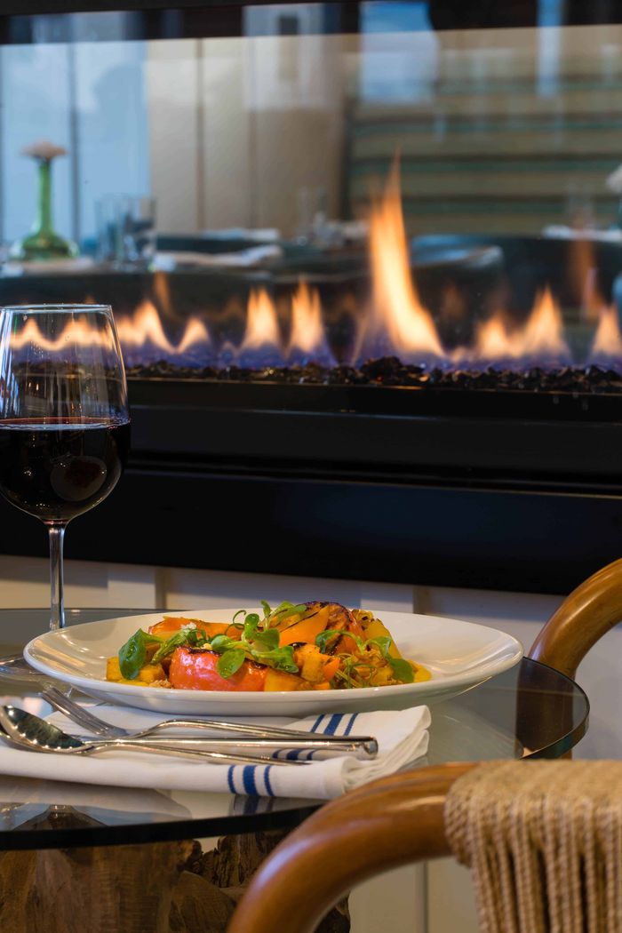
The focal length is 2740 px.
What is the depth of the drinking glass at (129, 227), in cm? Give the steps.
Edge pixels: (127, 194), (127, 268)
Physical size ≈ 7.7 cm
Size in pixels = 268 - 194 = 74 px
Depth = focal length · physical size / size in pixels = 2740 · 7.7 / 74 = 285.1 cm
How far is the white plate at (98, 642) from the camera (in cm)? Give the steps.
Edge pixels: (24, 660), (508, 670)
Physical size ≈ 27.4 cm
Size in pixels = √((508 - 24)² + (670 - 660)²) = 484 px
Depth = focal length · physical size / size in pixels = 2740 · 27.4 / 484 = 155.1 cm
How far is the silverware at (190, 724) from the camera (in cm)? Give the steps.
Edge pixels: (44, 699), (377, 752)
Physical size ≈ 17.8 cm
Size in pixels = √((377 - 44)² + (752 - 699)²) = 337 px
Depth = focal length · physical size / size in pixels = 2740 · 17.8 / 337 = 144.7 cm
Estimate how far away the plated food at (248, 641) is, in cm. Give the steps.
Edge pixels: (105, 670), (428, 672)
Physical size ≈ 17.9 cm
Size in pixels = √((428 - 105)² + (672 - 670)²) = 323 px
Depth = focal length · physical size / size in pixels = 2740 · 17.9 / 323 = 151.8 cm
